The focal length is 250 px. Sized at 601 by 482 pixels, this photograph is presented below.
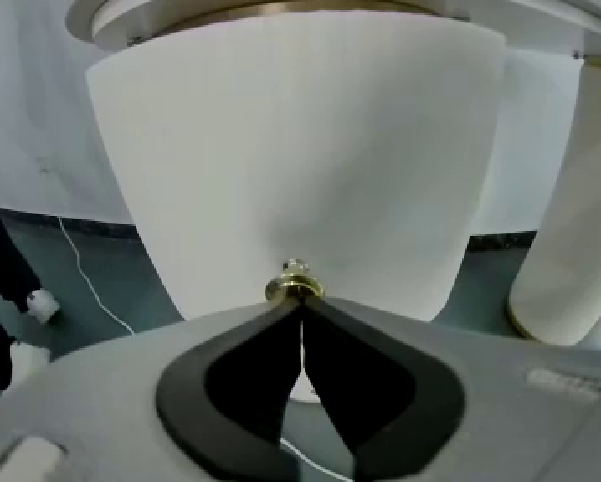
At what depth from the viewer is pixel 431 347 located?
66 millimetres

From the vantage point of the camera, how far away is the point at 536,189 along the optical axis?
2.315 ft

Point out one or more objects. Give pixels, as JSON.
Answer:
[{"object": "small gold knob", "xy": [293, 288]}]

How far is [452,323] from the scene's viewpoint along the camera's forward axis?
72.5 cm

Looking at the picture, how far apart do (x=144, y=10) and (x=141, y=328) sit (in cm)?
89.5

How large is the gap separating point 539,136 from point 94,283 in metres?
1.716

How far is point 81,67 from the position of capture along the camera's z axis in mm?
624

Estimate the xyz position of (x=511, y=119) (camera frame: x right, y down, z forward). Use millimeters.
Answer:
(645, -327, 566)

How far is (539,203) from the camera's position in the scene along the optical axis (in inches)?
29.08

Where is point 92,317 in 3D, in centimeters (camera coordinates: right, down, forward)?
(-73.4, 31.4, 78.9)

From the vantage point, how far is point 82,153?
0.859 m

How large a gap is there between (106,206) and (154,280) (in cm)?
46.8

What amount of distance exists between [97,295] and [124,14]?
1073 millimetres

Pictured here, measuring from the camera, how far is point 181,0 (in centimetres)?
9.8

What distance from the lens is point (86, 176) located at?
0.932 m
